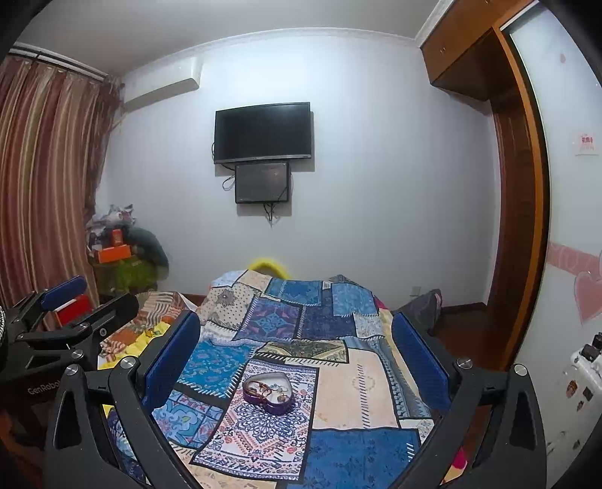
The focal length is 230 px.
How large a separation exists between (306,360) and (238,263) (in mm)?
1350

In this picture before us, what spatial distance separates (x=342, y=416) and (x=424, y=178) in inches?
67.95

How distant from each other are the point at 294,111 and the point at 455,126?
1.35 m

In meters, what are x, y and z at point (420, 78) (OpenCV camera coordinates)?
(1.077, -1.441, 1.348)

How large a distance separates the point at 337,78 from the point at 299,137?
630mm

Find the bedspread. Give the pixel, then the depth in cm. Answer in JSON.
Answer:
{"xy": [357, 380], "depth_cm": 45.7}

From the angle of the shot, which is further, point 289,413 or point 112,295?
point 112,295

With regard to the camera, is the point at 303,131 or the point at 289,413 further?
the point at 303,131

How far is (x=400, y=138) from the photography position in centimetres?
149.0

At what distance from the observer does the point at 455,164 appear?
1.47m

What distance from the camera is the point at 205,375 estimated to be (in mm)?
455

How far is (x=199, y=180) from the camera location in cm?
168.7

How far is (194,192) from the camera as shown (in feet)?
5.61

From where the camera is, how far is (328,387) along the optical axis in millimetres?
440

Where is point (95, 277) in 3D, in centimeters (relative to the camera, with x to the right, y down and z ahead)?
(-167.6, 24.5, 142.2)

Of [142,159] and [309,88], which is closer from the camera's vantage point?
[309,88]

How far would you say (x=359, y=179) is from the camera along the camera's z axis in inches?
62.43

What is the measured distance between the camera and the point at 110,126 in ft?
5.28
